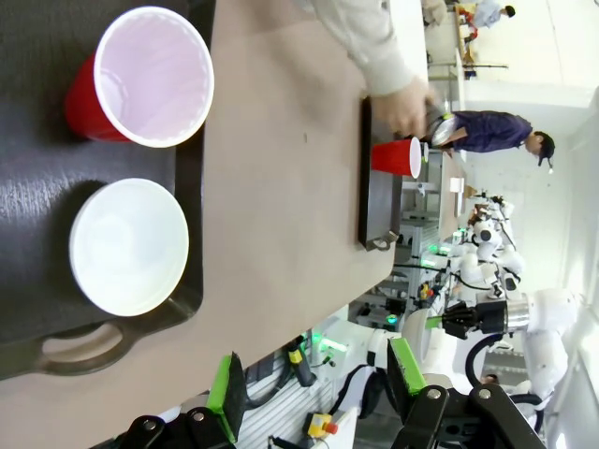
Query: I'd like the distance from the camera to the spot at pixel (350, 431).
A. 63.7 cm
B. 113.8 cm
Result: B
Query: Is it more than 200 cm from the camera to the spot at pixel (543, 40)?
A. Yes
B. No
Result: A
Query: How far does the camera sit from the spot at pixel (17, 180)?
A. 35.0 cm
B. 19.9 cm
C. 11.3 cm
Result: B
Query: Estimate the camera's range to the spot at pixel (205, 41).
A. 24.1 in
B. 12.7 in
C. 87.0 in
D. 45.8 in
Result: B
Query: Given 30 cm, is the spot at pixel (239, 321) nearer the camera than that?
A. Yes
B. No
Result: B
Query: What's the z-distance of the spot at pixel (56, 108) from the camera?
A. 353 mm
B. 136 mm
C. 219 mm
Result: C
